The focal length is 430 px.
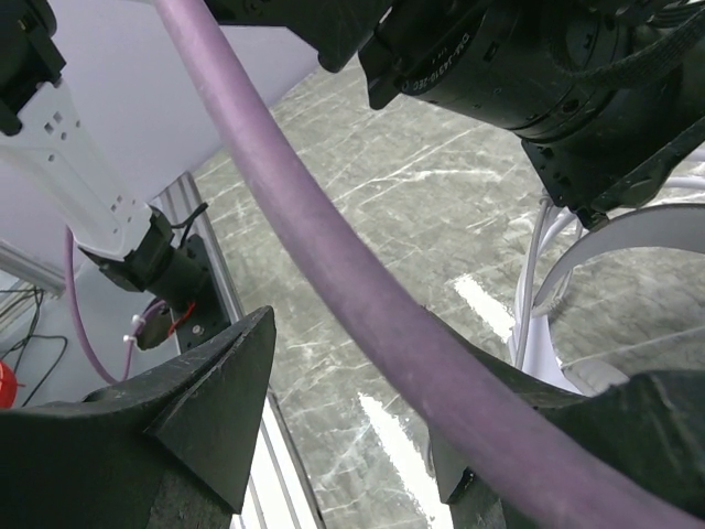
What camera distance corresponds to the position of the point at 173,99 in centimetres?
70.4

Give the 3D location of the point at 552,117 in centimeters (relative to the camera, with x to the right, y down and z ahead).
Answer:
(7.3, -5.5, 16.5)

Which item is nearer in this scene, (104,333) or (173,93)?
(104,333)

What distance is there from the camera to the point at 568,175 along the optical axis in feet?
0.688

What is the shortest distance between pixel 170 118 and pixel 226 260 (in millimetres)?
305

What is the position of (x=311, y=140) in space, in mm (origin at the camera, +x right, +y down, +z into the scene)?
(-74, -181, 645)

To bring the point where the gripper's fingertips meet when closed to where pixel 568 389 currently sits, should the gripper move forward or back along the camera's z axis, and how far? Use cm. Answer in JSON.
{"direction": "forward", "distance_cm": 15.9}

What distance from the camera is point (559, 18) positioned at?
0.427 ft

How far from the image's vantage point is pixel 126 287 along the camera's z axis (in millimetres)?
499

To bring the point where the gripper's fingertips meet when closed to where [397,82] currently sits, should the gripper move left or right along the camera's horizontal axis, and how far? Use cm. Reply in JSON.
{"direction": "right", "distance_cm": 1.8}

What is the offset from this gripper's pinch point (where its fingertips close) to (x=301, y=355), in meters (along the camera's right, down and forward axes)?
(-0.055, 0.076, 0.290)

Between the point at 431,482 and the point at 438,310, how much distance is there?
14.1 cm

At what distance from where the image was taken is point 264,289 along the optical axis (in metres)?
0.519

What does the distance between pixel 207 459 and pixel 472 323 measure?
0.312 metres

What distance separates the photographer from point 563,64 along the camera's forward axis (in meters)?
0.140

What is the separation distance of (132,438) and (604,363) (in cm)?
32.5

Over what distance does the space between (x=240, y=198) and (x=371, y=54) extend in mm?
533

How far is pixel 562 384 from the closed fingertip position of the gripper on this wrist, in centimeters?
23.2

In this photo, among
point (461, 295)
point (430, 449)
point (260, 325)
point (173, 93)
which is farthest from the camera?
point (173, 93)

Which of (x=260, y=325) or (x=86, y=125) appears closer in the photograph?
(x=260, y=325)

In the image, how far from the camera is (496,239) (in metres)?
0.404

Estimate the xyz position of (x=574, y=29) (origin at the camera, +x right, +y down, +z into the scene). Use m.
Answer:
(0.066, -0.072, 0.133)

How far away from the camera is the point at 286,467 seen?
37.9 cm

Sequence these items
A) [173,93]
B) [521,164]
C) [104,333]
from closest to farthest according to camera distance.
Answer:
[521,164] < [104,333] < [173,93]

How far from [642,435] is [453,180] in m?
0.452

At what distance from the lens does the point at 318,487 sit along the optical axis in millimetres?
357

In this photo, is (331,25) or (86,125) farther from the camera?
(86,125)
